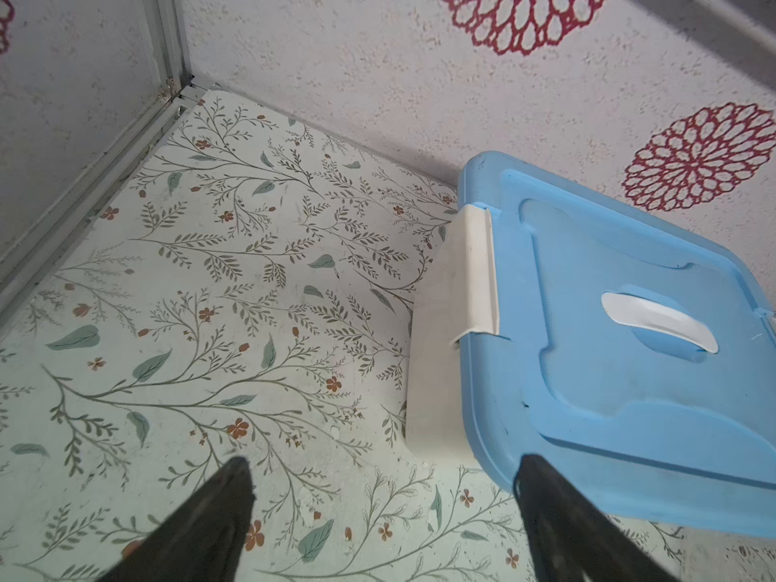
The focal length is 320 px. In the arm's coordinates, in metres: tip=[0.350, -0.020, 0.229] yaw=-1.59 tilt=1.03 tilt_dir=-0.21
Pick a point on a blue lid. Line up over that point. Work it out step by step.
Blue lid: pixel (696, 431)
Going straight down, the gripper lands at: (305, 490)
Error right in the image ≈ 0.228 m
Error up in the image ≈ 0.027 m
Image right, in the arm's axes = (cos(yaw), sin(yaw)) = (cos(-1.59), sin(-1.59)) = (-0.019, -1.000)
Image up, in the arm's axes = (-sin(yaw), cos(yaw)) = (1.000, -0.019)
Move = error right × image right + error up × image up = 0.228 × (-0.019, -1.000) + 0.027 × (1.000, -0.019) = (0.023, -0.229) m
Goal = tip + move = (0.350, -0.020) + (0.023, -0.229) = (0.373, -0.249) m
Length of the move = √(0.023² + (-0.229)²) = 0.230 m
Lined up to begin with (within 0.02 m)? 0.230 ≥ 0.02, so no
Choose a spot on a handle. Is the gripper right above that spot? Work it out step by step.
Handle: pixel (635, 312)
Going straight down, the gripper lands at: (305, 490)
Error right in the image ≈ 0.209 m
Error up in the image ≈ 0.103 m
Image right, in the arm's axes = (cos(yaw), sin(yaw)) = (cos(-1.59), sin(-1.59)) = (-0.019, -1.000)
Image up, in the arm's axes = (-sin(yaw), cos(yaw)) = (1.000, -0.019)
Move = error right × image right + error up × image up = 0.209 × (-0.019, -1.000) + 0.103 × (1.000, -0.019) = (0.099, -0.211) m
Goal = tip + move = (0.350, -0.020) + (0.099, -0.211) = (0.449, -0.231) m
Length of the move = √(0.099² + (-0.211)²) = 0.233 m
Lined up (within 0.02 m)? 0.233 ≥ 0.02, so no
